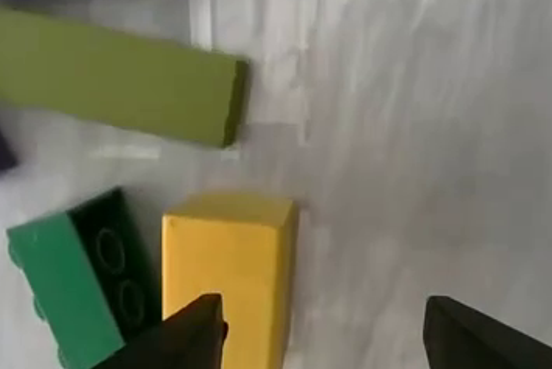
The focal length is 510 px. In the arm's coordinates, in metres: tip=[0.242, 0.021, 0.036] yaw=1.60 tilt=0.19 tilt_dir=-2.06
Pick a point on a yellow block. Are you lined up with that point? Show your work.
Yellow block: at (232, 295)
Spot straight below the gripper: (323, 263)
Gap right in the picture ≈ -0.020 m
Gap up in the picture ≈ 0.001 m
Picture right, in the arm's axes = (cos(yaw), sin(yaw)) = (cos(1.60), sin(1.60)) = (-0.029, 1.000)
Picture up, in the arm's axes = (-sin(yaw), cos(yaw)) = (-1.000, -0.029)
Move = gap right × picture right + gap up × picture up = -0.020 × (-0.029, 1.000) + 0.001 × (-1.000, -0.029) = (0.000, -0.020) m
Goal = tip + move = (0.242, 0.021) + (0.000, -0.020) = (0.242, 0.001) m
Distance to move = √(0.000² + (-0.020)²) = 0.02000 m
Lined up (within 0.02 m)? 0.02000 ≥ 0.02, so no
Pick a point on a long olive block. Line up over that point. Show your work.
Long olive block: at (108, 77)
Spot straight below the gripper: (323, 263)
Gap right in the picture ≈ -0.055 m
Gap up in the picture ≈ 0.054 m
Picture right, in the arm's axes = (cos(yaw), sin(yaw)) = (cos(1.60), sin(1.60)) = (-0.029, 1.000)
Picture up, in the arm's axes = (-sin(yaw), cos(yaw)) = (-1.000, -0.029)
Move = gap right × picture right + gap up × picture up = -0.055 × (-0.029, 1.000) + 0.054 × (-1.000, -0.029) = (-0.052, -0.057) m
Goal = tip + move = (0.242, 0.021) + (-0.052, -0.057) = (0.190, -0.036) m
Distance to move = √((-0.052)² + (-0.057)²) = 0.077 m
Lined up before moving (within 0.02 m)? 0.077 ≥ 0.02, so no
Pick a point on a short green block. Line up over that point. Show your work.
Short green block: at (83, 295)
Spot straight below the gripper: (323, 263)
Gap right in the picture ≈ -0.060 m
Gap up in the picture ≈ -0.002 m
Picture right, in the arm's axes = (cos(yaw), sin(yaw)) = (cos(1.60), sin(1.60)) = (-0.029, 1.000)
Picture up, in the arm's axes = (-sin(yaw), cos(yaw)) = (-1.000, -0.029)
Move = gap right × picture right + gap up × picture up = -0.060 × (-0.029, 1.000) + (-0.002) × (-1.000, -0.029) = (0.004, -0.060) m
Goal = tip + move = (0.242, 0.021) + (0.004, -0.060) = (0.246, -0.039) m
Distance to move = √(0.004² + (-0.060)²) = 0.060 m
Lined up before moving (within 0.02 m)? 0.060 ≥ 0.02, so no
